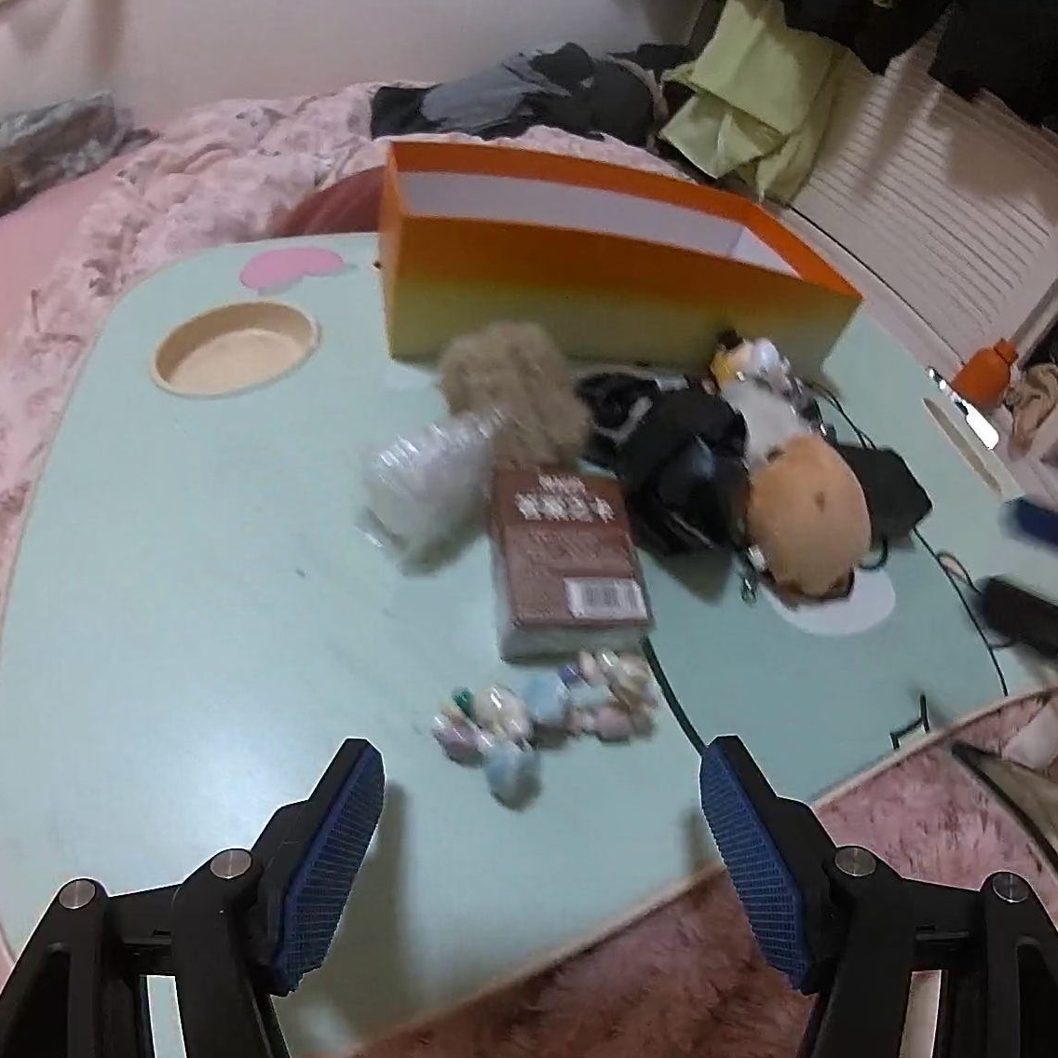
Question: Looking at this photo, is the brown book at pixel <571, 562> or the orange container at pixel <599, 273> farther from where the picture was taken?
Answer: The orange container.

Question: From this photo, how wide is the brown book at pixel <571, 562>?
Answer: 4.1 centimetres.

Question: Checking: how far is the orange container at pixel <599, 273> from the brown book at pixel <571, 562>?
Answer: 13.0 centimetres.

